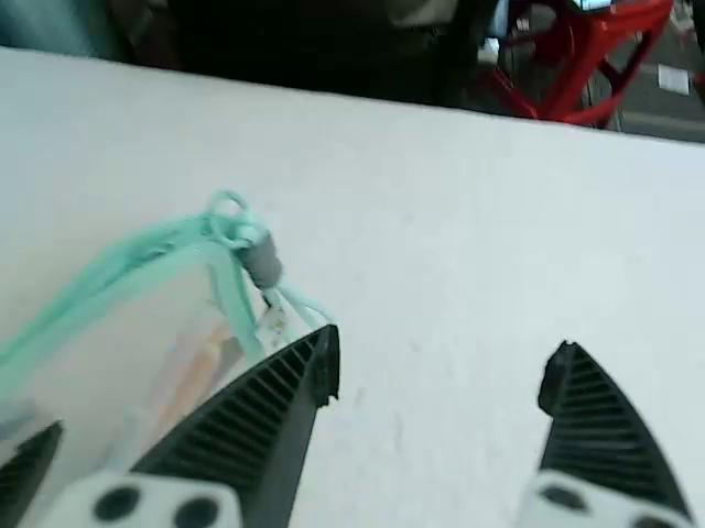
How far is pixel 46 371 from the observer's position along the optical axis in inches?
13.93

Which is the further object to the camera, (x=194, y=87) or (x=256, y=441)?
(x=194, y=87)

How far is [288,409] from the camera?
0.337 feet

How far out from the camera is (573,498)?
7.6 cm

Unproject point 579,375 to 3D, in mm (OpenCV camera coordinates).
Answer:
(50, 26, 114)

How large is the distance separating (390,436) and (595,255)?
0.239 meters

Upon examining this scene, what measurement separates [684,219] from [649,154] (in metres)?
0.075

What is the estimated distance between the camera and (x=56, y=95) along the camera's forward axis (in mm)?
466

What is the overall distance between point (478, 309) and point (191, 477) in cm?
34.4

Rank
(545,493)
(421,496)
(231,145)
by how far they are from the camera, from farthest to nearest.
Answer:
(231,145), (421,496), (545,493)

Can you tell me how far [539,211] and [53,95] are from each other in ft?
1.521

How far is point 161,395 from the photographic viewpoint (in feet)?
1.156

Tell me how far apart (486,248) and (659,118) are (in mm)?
1545

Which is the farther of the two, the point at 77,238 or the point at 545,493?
the point at 77,238

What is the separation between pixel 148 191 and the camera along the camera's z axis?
0.426 meters

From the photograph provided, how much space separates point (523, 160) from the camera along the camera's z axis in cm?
47.5

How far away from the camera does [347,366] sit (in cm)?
37.5

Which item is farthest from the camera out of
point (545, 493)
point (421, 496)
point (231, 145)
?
point (231, 145)

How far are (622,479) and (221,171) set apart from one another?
41.4 centimetres

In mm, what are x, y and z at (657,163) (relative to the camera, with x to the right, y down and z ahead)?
(286, -99, 486)

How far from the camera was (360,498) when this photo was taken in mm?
336

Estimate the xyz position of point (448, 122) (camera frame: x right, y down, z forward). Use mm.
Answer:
(84, -140, 489)
